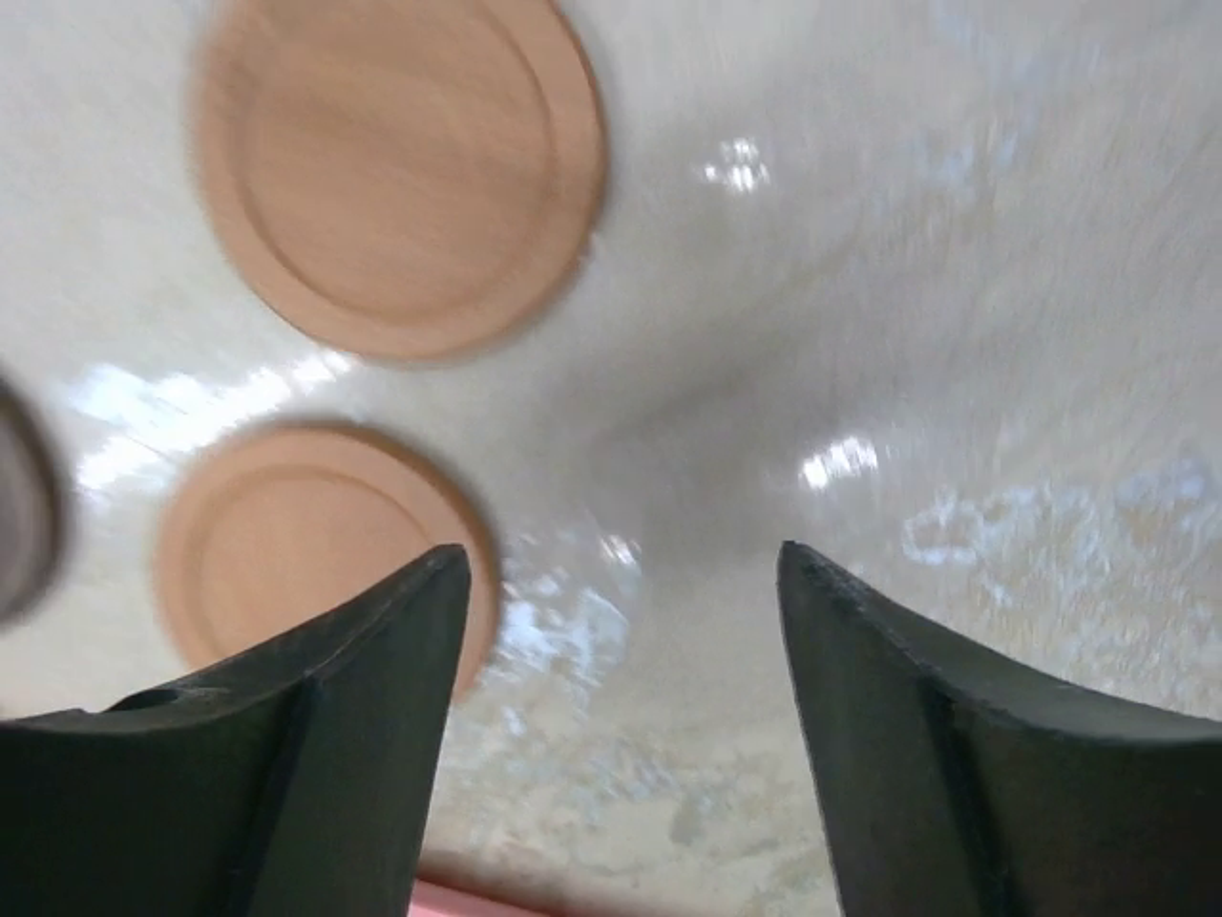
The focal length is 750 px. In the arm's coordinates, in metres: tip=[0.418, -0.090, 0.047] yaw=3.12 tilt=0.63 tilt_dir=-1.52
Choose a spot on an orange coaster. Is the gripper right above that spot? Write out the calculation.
Orange coaster: pixel (405, 157)
Spot straight below the gripper: (629, 503)
Gap right in the picture ≈ -0.048 m
Gap up in the picture ≈ 0.080 m
Picture right, in the arm's axes = (cos(yaw), sin(yaw)) = (cos(3.12), sin(3.12)) = (-1.000, 0.022)
Picture up, in the arm's axes = (-sin(yaw), cos(yaw)) = (-0.022, -1.000)
Move = gap right × picture right + gap up × picture up = -0.048 × (-1.000, 0.022) + 0.080 × (-0.022, -1.000) = (0.046, -0.081) m
New position = tip + move = (0.418, -0.090) + (0.046, -0.081) = (0.464, -0.171) m
Distance to move = √(0.046² + (-0.081)²) = 0.093 m
Lined up (within 0.02 m)? 0.093 ≥ 0.02, so no
